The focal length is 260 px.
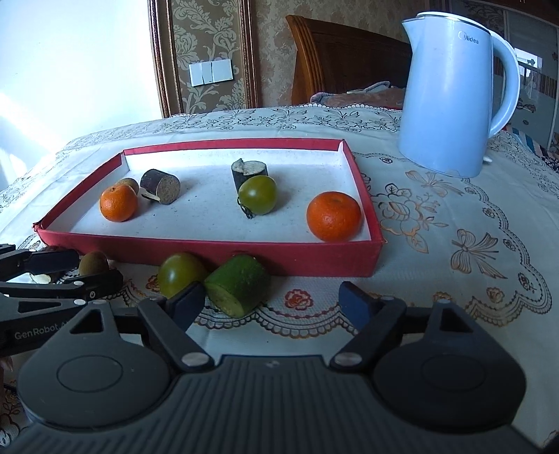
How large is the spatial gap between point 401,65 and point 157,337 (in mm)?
2063

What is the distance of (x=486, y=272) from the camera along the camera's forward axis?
0.16 metres

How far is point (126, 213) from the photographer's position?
9.29 inches

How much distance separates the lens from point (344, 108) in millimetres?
576

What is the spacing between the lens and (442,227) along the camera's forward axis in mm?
207

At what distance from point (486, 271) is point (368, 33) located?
1.67 m

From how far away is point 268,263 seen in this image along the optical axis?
16.7cm

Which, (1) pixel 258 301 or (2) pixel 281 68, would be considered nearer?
(1) pixel 258 301

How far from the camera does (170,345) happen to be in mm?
61

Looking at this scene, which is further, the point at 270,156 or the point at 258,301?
the point at 270,156

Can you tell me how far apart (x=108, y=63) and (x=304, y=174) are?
858 mm

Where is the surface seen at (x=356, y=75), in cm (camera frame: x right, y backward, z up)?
(46.7, -119.8, 78.8)

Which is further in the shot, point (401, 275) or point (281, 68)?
point (281, 68)

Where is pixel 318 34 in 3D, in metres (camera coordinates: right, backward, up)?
(0.235, -0.998, 0.897)

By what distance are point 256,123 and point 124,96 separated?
60.6cm

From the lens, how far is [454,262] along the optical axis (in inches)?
6.75

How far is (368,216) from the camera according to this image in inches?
7.32
